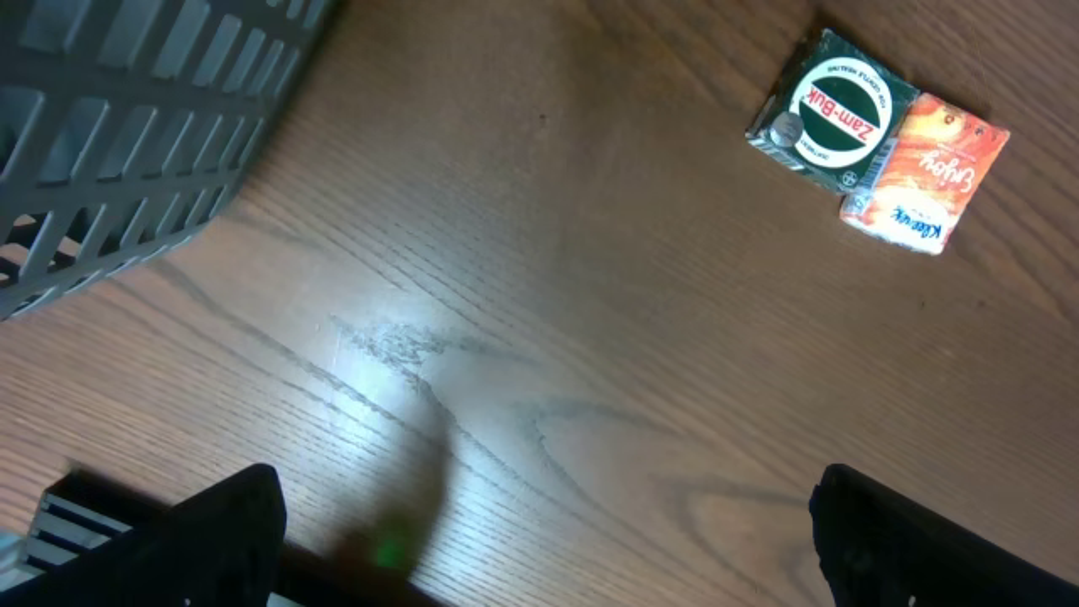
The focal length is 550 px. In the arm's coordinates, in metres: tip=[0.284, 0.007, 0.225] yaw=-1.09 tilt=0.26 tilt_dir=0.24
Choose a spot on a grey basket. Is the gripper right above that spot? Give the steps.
Grey basket: pixel (144, 81)
Going straight down, the gripper lands at: (517, 281)
Offset right in the image ≈ -0.114 m
Offset up in the image ≈ 0.084 m
Image right, in the arm's axes = (cos(yaw), sin(yaw)) = (cos(-1.09), sin(-1.09)) = (0.462, -0.887)
Image up, in the arm's axes = (-sin(yaw), cos(yaw)) = (0.887, 0.462)
Move = offset right × image right + offset up × image up = -0.114 × (0.462, -0.887) + 0.084 × (0.887, 0.462) = (0.022, 0.140) m
New position = tip + move = (0.284, 0.007) + (0.022, 0.140) = (0.306, 0.147) m
Length of the move = √(0.022² + 0.140²) = 0.142 m
Lined up (within 0.02 m)? 0.142 ≥ 0.02, so no
